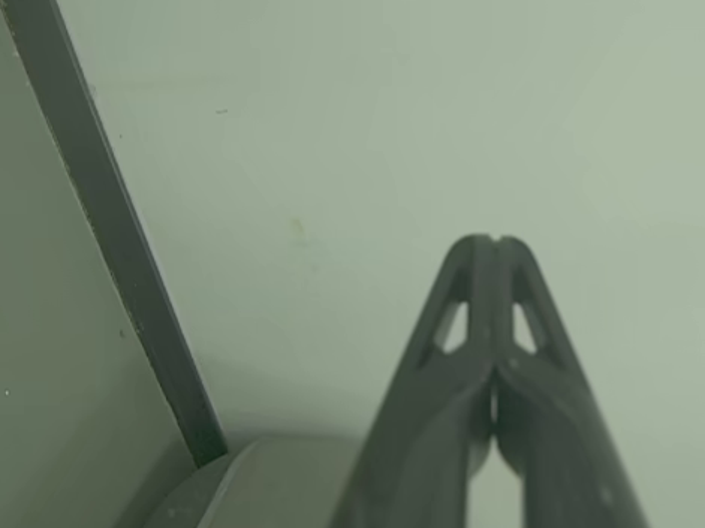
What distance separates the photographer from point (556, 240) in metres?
0.66

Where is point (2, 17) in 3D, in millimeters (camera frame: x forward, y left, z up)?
(685, 304, 218)

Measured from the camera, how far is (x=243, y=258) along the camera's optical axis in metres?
0.77

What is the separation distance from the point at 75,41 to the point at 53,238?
189 millimetres

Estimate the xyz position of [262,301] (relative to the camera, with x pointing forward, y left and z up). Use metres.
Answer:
(0.789, 0.089, -0.039)

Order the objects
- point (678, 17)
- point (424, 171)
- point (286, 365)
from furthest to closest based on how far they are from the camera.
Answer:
1. point (286, 365)
2. point (424, 171)
3. point (678, 17)

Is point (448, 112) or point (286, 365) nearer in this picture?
point (448, 112)

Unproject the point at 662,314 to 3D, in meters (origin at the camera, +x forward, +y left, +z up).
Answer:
(0.665, -0.298, -0.050)

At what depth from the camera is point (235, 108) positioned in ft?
2.22

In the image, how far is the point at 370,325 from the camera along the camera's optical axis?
0.77 metres

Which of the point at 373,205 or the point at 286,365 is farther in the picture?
the point at 286,365

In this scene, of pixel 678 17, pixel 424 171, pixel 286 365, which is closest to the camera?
pixel 678 17

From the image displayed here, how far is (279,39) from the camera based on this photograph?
2.069 feet

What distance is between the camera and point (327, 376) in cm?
82.0

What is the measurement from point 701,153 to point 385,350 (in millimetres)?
378

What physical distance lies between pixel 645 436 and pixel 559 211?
11.12 inches

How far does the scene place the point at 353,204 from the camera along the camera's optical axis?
0.70 m

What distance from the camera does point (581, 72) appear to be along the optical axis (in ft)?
1.87

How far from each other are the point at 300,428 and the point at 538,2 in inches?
21.63

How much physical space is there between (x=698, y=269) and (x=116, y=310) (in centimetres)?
60.0

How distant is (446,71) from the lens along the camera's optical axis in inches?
23.72

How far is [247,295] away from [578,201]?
35.7cm
